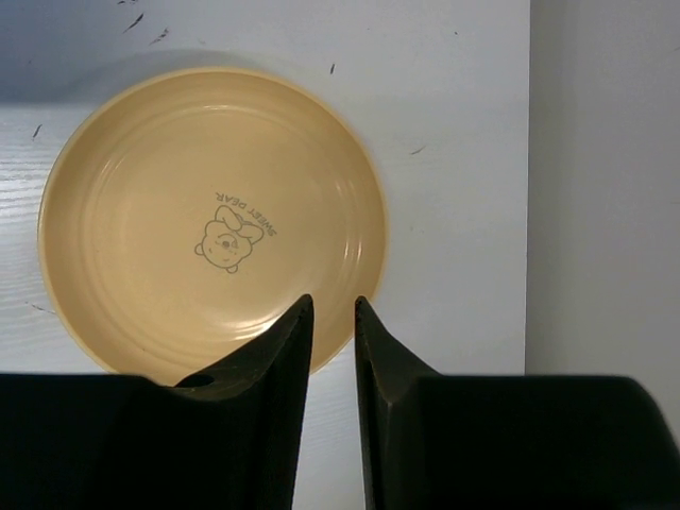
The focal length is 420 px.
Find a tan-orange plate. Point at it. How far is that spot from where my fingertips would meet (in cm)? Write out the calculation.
Where the fingertips would meet: pixel (333, 305), depth ≈ 14.9 cm
Tan-orange plate: pixel (214, 197), depth ≈ 25.7 cm
Ahead = object depth - fingertip depth = 25.7 - 14.9 = 10.8 cm
Right of the fingertips ≈ -7.8 cm
Down from the fingertips ≈ -5.3 cm
Distance = sqrt(ahead^2 + right^2 + down^2) = sqrt(10.8^2 + (-7.8)^2 + (-5.3)^2) = 14.3 cm
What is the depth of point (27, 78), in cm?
21.2
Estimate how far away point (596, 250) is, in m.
0.340
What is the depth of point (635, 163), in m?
0.302
